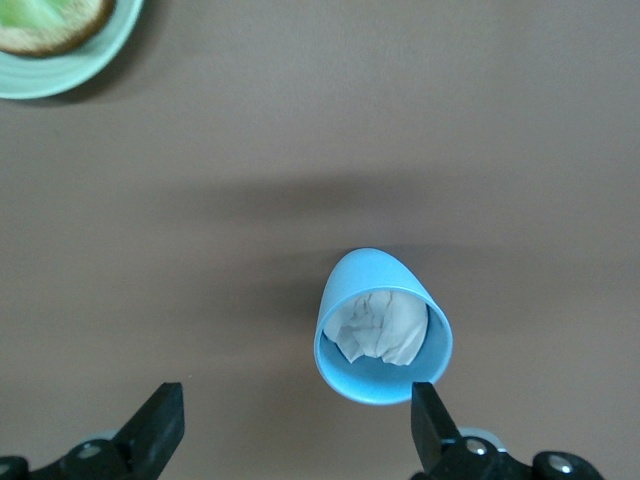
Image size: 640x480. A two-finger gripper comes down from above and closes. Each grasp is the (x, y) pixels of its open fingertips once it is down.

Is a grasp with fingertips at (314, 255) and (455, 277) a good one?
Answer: No

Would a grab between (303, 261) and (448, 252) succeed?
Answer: No

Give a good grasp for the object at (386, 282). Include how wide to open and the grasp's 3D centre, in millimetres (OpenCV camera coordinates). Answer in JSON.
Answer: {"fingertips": [[310, 317], [431, 286]], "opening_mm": 90, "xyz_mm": [34, 42, 281]}

